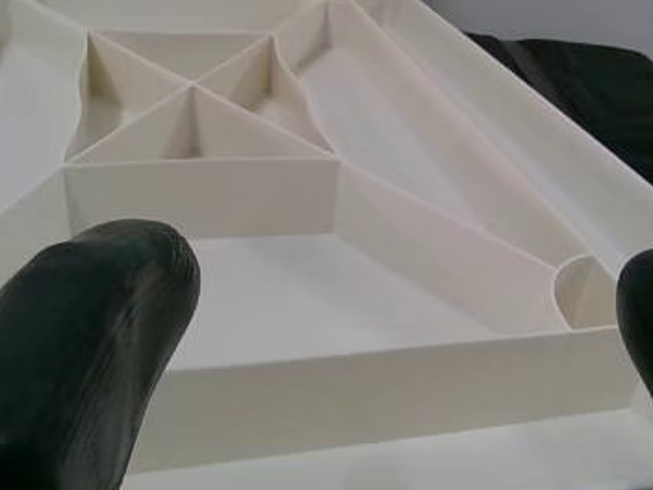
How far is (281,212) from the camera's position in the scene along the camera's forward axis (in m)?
0.312

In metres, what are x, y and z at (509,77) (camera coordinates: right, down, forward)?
(0.097, -0.089, 0.389)

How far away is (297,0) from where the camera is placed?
1.800 feet

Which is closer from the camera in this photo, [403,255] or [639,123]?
[403,255]

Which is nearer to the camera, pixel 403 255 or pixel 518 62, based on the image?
pixel 403 255

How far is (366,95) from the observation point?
458 mm

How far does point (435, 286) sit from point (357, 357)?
0.102 m

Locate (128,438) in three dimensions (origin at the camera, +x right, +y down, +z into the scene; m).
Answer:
(-0.021, 0.020, 0.081)

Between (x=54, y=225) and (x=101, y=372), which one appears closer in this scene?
(x=101, y=372)

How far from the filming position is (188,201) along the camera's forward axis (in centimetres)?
30.7

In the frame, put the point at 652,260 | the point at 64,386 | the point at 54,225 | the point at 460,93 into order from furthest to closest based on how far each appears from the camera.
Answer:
the point at 460,93
the point at 54,225
the point at 652,260
the point at 64,386

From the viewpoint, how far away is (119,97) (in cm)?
40.3

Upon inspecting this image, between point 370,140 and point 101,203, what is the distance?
0.157 meters

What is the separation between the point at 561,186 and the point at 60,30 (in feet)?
0.963

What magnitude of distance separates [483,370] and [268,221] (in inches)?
5.51

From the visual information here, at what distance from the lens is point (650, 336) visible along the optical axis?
0.093 meters

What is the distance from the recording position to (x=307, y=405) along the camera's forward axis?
0.187 meters

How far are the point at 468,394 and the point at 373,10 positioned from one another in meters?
0.436

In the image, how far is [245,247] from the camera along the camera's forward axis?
12.00 inches

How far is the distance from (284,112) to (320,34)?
123 millimetres

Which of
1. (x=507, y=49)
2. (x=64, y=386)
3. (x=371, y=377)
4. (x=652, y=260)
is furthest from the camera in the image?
(x=507, y=49)

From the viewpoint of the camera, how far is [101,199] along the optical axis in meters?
0.301

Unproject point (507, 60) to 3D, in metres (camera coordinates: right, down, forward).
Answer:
(0.135, -0.137, 0.547)
